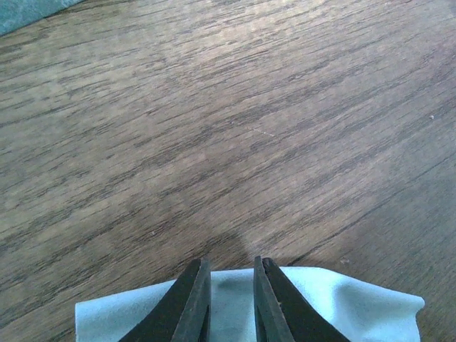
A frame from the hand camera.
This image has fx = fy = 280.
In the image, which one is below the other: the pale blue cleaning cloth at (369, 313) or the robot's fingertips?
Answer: The pale blue cleaning cloth at (369, 313)
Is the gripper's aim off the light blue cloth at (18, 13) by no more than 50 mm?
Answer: No
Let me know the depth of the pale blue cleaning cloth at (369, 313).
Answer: 108 mm
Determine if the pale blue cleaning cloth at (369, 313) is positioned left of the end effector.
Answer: No
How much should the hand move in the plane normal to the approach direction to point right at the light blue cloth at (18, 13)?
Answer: 72 mm left / 81 mm up
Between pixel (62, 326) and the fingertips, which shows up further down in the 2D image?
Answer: Pixel (62, 326)
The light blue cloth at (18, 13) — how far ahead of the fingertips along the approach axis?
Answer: 35 mm
